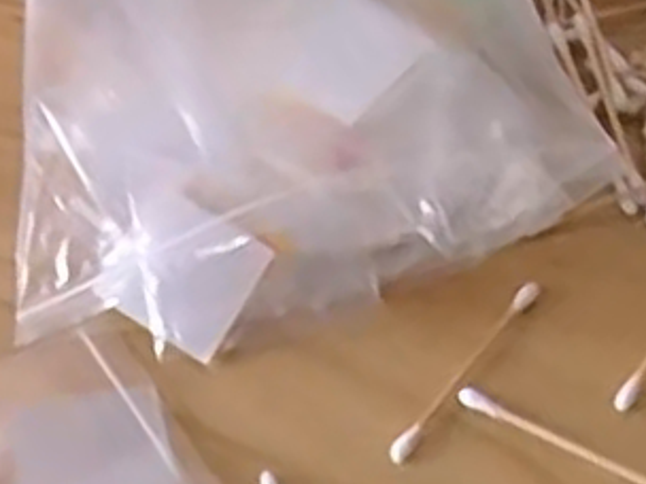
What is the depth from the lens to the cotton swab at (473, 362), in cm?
37.0
